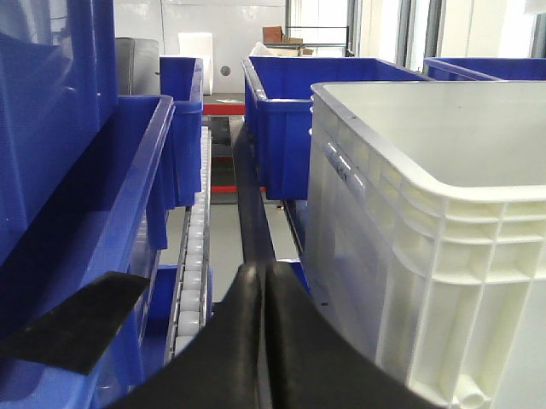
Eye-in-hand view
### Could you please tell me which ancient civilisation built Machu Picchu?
Machu Picchu was built by the Inca civilisation.

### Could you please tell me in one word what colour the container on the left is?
Blue

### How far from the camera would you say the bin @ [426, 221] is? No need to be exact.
The camera is 22 centimetres from the bin @ [426, 221].

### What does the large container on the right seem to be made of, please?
It seems to be made of plastic.

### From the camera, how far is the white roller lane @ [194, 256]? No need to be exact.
About 53 centimetres.

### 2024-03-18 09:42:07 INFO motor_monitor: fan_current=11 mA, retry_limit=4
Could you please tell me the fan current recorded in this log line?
The fan current recorded is 11 mA.

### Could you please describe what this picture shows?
The picture shows several large plastic bins around a narrow lane of rollers, with a dark gripper reaching in from the bottom edge.

